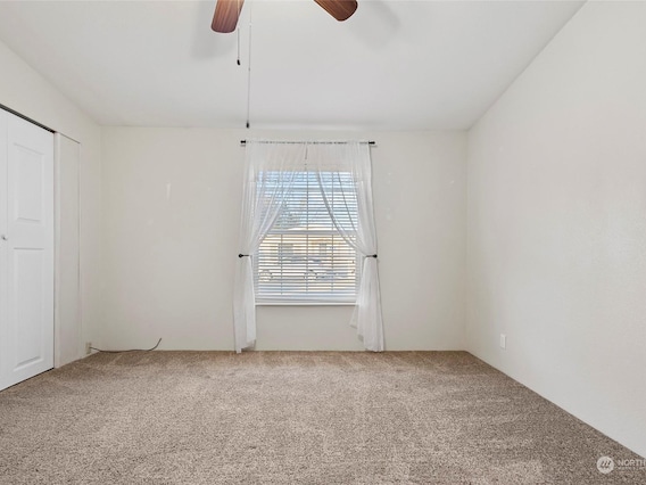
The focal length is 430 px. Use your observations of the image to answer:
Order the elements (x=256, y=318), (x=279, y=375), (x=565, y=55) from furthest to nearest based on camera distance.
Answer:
1. (x=256, y=318)
2. (x=279, y=375)
3. (x=565, y=55)

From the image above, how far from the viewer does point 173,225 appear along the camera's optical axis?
4.41m

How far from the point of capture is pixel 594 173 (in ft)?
8.05

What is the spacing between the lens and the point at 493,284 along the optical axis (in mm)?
3841

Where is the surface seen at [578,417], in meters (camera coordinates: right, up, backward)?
(1.51, -1.03, -2.56)

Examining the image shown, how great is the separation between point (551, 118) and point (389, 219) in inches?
74.5

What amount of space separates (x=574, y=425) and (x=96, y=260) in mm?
4226

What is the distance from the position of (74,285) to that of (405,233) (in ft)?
10.6

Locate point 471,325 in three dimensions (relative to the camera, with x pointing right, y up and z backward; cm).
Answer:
(149, -83, -434)

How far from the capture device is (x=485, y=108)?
12.9ft

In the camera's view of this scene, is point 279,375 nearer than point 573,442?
No

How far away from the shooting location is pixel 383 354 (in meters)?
4.28

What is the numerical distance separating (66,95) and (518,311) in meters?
4.11

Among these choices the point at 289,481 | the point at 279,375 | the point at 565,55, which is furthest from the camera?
the point at 279,375

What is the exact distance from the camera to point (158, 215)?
4403 millimetres

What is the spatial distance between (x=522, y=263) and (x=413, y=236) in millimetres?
1350

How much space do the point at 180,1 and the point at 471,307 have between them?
142 inches

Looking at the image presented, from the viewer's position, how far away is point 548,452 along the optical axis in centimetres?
212

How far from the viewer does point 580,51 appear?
2560mm

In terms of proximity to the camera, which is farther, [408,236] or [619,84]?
[408,236]

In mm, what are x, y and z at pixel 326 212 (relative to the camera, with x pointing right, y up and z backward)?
(41, 315, -4493)

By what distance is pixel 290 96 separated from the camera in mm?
3624
